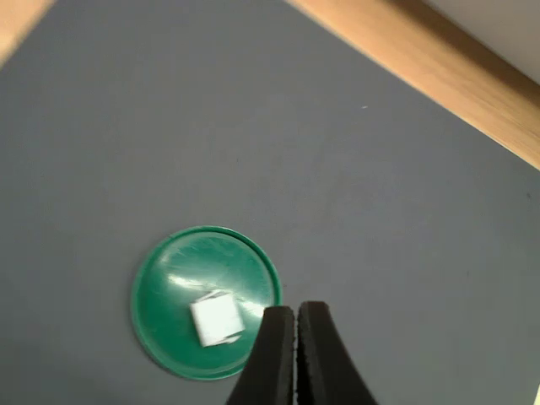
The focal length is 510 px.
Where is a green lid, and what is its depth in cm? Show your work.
Pixel: (173, 325)
Opposite edges: (163, 366), (240, 235)
Span in the image = √((240 - 163)² + (366 - 235)²) = 152 px
Physical span ≈ 8.5 cm
Distance from the camera = focal length × physical span / span in the image = 510 × 8.5 / 152 = 28.5 cm
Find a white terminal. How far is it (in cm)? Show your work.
Pixel: (217, 317)
Opposite edges: (209, 292), (224, 343)
Span in the image = √((224 - 209)² + (343 - 292)²) = 53 px
Physical span ≈ 2.9 cm
Distance from the camera = focal length × physical span / span in the image = 510 × 2.9 / 53 = 27.9 cm
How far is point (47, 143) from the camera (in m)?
0.296
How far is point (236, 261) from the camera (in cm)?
30.5
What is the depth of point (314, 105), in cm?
34.1
